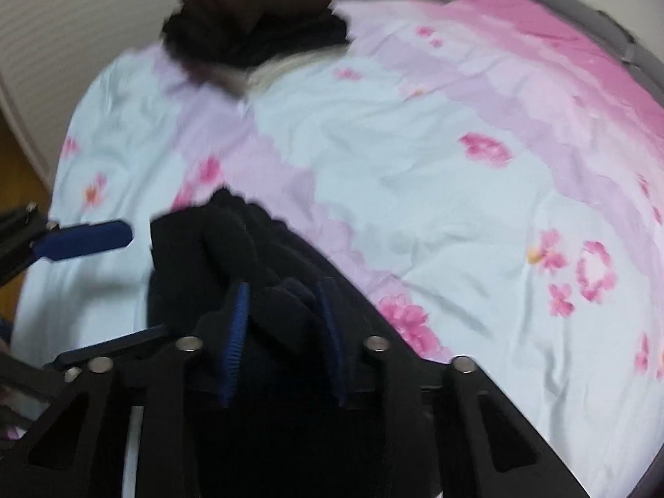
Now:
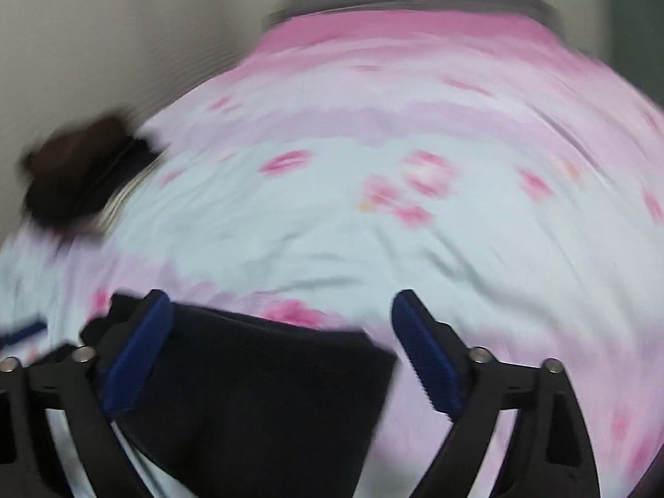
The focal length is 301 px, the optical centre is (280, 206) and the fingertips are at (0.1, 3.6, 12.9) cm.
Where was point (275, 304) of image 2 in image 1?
[401, 300]
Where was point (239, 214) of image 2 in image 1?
[415, 170]
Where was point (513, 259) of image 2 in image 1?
[589, 405]
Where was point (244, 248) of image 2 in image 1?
[405, 215]
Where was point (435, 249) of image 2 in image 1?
[556, 351]
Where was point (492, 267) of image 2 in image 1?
[577, 401]
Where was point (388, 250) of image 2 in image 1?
[525, 318]
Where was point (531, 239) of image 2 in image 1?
[610, 397]
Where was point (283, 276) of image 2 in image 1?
[427, 275]
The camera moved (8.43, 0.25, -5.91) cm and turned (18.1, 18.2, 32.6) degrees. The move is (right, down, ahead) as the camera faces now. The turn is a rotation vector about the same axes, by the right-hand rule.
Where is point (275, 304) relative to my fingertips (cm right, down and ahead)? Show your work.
In image 1: (401, 300)
Lens distortion: too large to triangulate
Depth by eye ~ 28.6 cm
Right of the camera ~ -0.5 cm
Down from the camera ~ 9.7 cm
From the fingertips = (right, down, depth) - fingertips = (-0.5, 9.7, 28.6) - (0.1, 3.6, 12.9) = (-0.6, 6.1, 15.7) cm
Between the fingers? no
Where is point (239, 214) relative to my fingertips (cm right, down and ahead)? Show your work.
In image 1: (415, 170)
Lens distortion: too large to triangulate
Depth by eye ~ 38.4 cm
Right of the camera = (x - centre x) * depth / focal length = (239 - 280) * 38.4 / 301 = -5.2 cm
Down from the camera = (y - centre y) * depth / focal length = (214 - 206) * 38.4 / 301 = 1.0 cm
From the fingertips = (right, down, depth) - fingertips = (-5.2, 1.0, 38.4) - (0.1, 3.6, 12.9) = (-5.3, -2.6, 25.5) cm
Between the fingers? no
